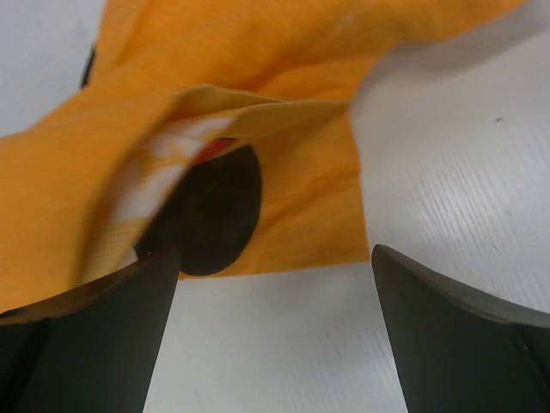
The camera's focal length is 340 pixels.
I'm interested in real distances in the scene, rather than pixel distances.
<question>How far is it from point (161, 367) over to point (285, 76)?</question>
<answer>About 0.26 m.</answer>
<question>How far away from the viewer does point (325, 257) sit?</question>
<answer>About 0.25 m.</answer>
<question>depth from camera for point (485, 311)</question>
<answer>About 0.08 m.</answer>
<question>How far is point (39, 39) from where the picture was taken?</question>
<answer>About 0.36 m.</answer>
